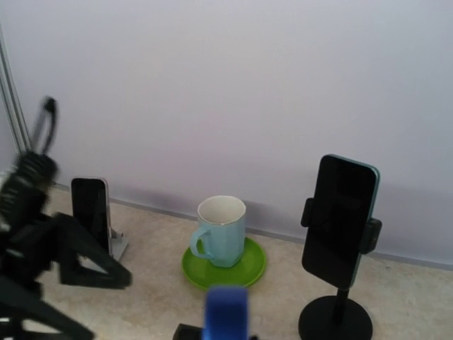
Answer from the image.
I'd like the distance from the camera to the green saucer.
62.4 cm
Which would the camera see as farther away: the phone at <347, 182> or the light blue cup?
the light blue cup
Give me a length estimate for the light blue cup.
12.3 cm
